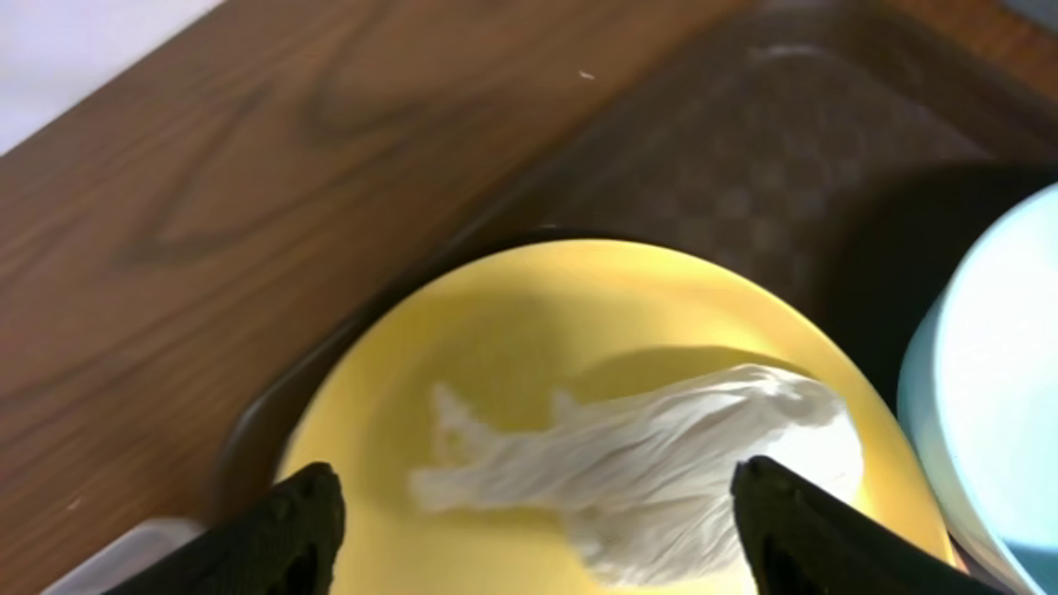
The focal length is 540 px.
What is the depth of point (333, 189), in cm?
22.1
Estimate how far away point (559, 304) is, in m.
0.18
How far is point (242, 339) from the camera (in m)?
0.21
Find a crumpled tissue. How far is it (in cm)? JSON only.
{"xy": [663, 463], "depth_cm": 13.9}
